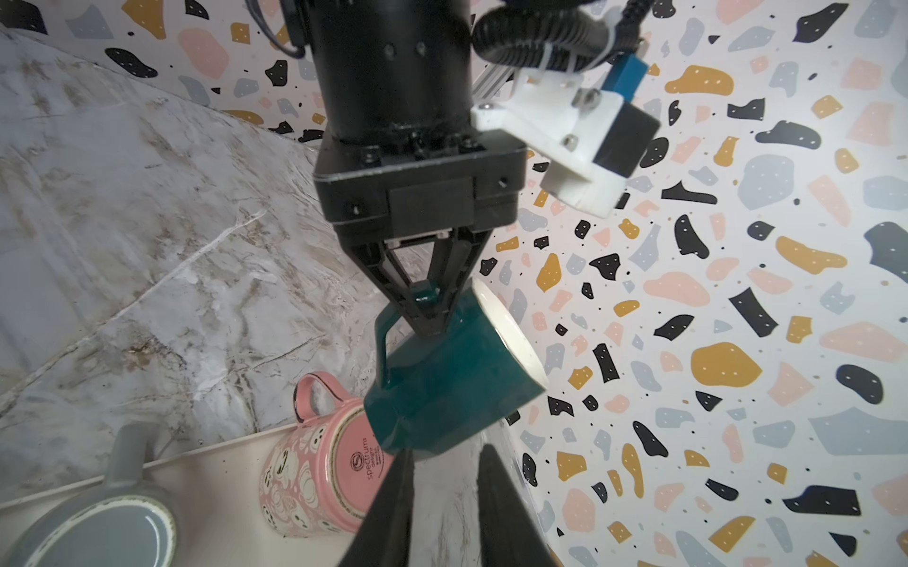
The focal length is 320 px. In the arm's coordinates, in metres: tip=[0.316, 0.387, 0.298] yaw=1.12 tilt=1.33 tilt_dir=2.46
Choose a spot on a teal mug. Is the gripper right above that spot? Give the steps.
Teal mug: pixel (458, 379)
Where the gripper would land: (193, 558)
Error right in the picture ≈ 0.051 m
Error up in the picture ≈ 0.060 m
Picture right, in the arm's axes = (cos(yaw), sin(yaw)) = (cos(1.12), sin(1.12)) = (0.436, 0.900)
Picture up, in the arm's axes = (-sin(yaw), cos(yaw)) = (-0.900, 0.436)
Move = error right · picture right + error up · picture up = 0.051 · (0.436, 0.900) + 0.060 · (-0.900, 0.436) = (-0.032, 0.072) m
Goal = tip + move = (0.316, 0.387) + (-0.032, 0.072) = (0.284, 0.459) m
Distance to move = √((-0.032)² + 0.072²) = 0.079 m
Lined up (within 0.02 m)? 0.079 ≥ 0.02, so no
